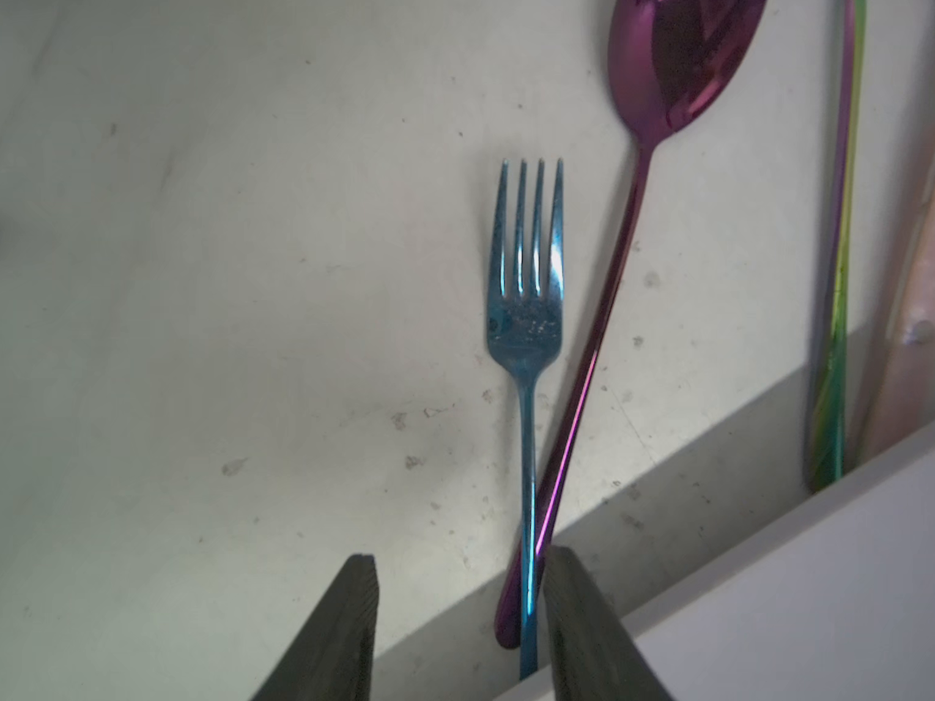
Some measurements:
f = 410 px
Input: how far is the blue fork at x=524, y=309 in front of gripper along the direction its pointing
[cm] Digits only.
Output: 5.3
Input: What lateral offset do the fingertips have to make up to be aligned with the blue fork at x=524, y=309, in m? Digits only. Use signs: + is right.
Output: 0.029
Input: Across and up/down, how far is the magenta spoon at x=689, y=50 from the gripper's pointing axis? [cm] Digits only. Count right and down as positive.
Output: 7.3, -10.2
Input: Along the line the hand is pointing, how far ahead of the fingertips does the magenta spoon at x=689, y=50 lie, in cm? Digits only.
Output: 7.4
